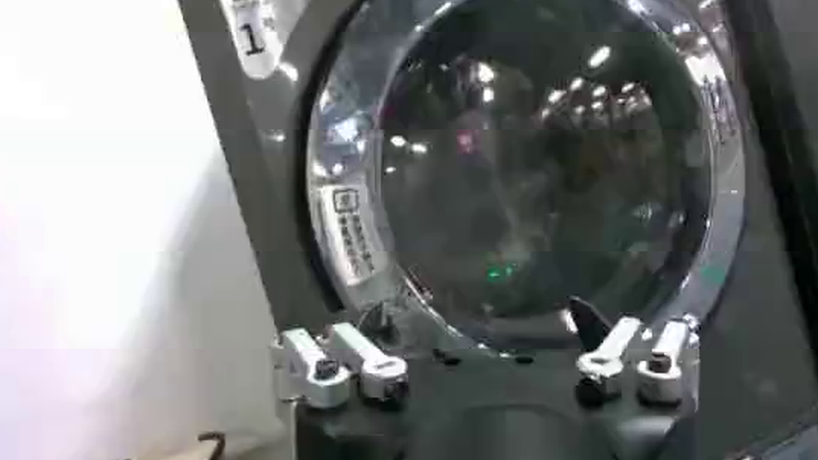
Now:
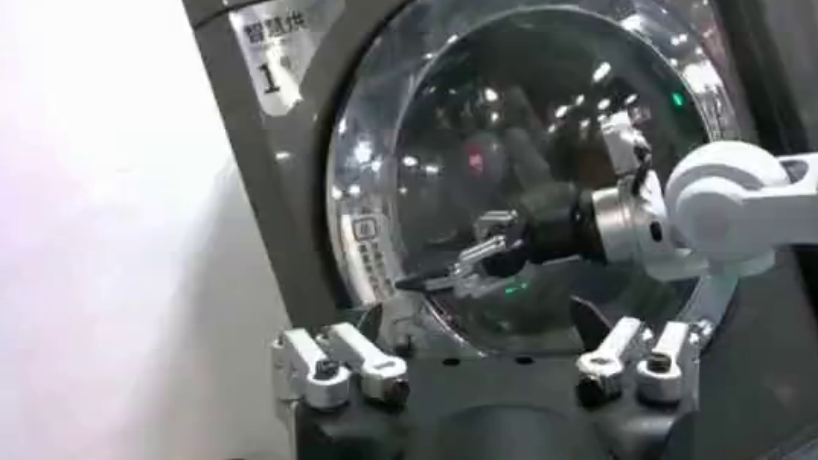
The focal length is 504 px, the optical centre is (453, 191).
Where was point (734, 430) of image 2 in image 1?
[715, 424]
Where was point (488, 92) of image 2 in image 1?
[482, 70]
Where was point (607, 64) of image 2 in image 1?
[606, 47]
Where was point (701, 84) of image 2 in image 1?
[702, 76]
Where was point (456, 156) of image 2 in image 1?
[445, 135]
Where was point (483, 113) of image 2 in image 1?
[474, 90]
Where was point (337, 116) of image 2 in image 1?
[320, 84]
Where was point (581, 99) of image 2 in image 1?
[576, 84]
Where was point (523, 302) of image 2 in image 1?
[507, 286]
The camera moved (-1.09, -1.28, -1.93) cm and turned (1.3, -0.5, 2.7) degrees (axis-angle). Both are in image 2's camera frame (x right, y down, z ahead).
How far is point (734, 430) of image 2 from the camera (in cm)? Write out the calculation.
In image 1: (715, 424)
Lens distortion: small
With the camera's turn undone = (715, 424) rotated by (-1.3, 0.5, -2.7) degrees = (735, 426)
Parallax in y = 426 − 430 = -4 px, too small to triangulate
Depth ≈ 63.8 cm
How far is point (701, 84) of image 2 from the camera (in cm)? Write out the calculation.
In image 1: (702, 76)
Lens distortion: small
With the camera's turn undone = (702, 76) rotated by (-1.3, 0.5, -2.7) degrees = (701, 76)
Parallax in y = 76 − 84 = -8 px, too small to triangulate
Depth ≈ 62.4 cm
